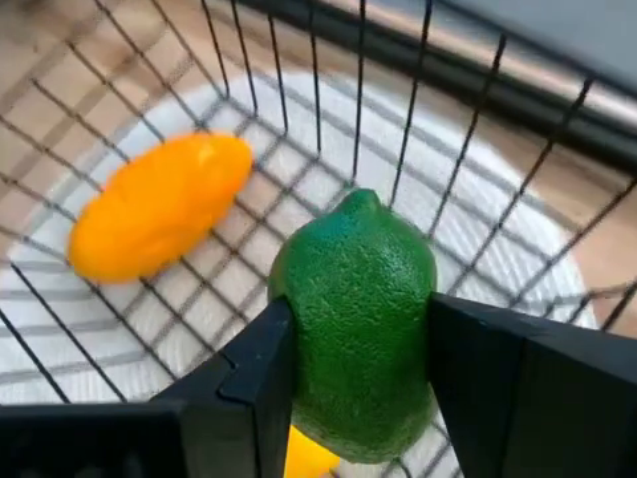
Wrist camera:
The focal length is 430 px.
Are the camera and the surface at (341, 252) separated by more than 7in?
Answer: no
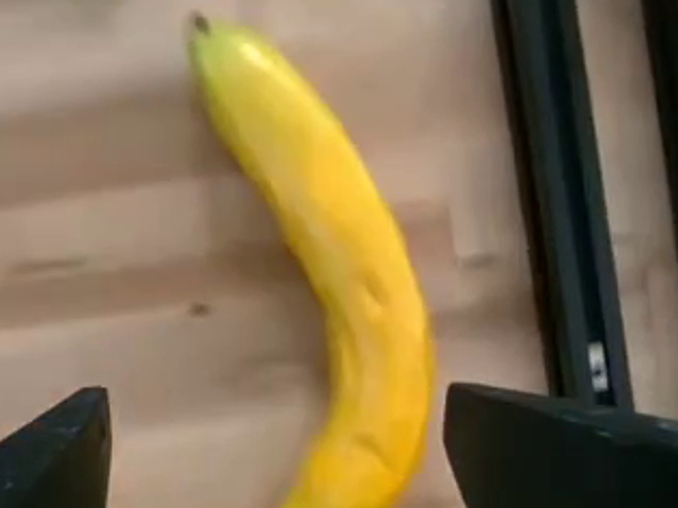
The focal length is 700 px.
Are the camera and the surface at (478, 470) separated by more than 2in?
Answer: yes
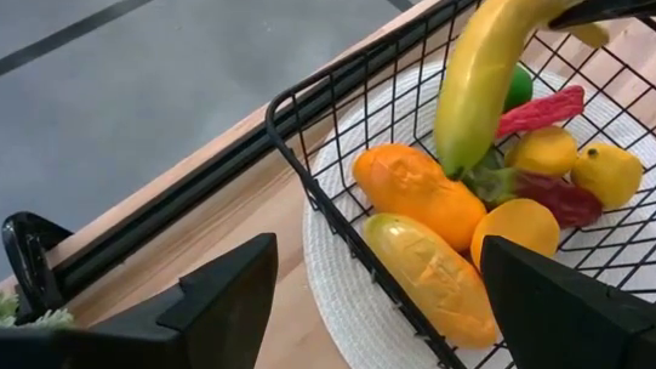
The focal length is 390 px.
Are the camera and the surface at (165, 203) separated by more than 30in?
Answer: no
